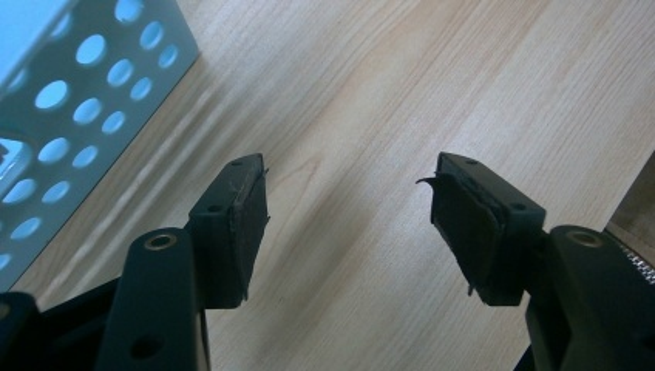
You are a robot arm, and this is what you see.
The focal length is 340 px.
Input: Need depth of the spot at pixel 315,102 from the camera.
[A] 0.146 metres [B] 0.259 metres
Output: A
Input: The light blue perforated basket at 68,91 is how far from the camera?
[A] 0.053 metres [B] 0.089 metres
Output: B
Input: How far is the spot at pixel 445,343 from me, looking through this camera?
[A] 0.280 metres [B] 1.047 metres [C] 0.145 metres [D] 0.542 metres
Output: C
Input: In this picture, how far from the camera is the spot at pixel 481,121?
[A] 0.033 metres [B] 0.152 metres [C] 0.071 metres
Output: B
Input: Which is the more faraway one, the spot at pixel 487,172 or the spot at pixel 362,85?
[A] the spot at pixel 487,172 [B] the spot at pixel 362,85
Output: B
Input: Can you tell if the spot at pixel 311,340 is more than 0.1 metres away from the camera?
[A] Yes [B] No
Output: A
